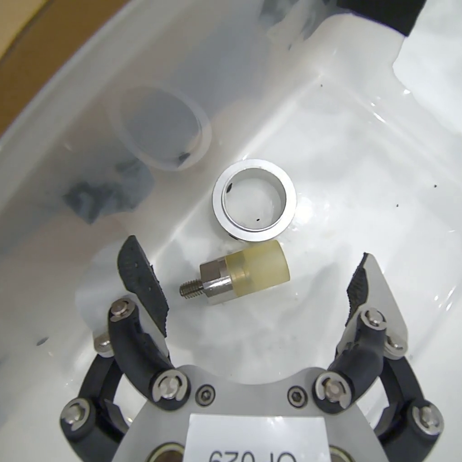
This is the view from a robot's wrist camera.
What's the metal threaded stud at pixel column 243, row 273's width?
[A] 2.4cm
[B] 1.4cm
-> [A]
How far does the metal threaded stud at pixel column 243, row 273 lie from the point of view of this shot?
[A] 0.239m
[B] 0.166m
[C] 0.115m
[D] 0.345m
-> [C]
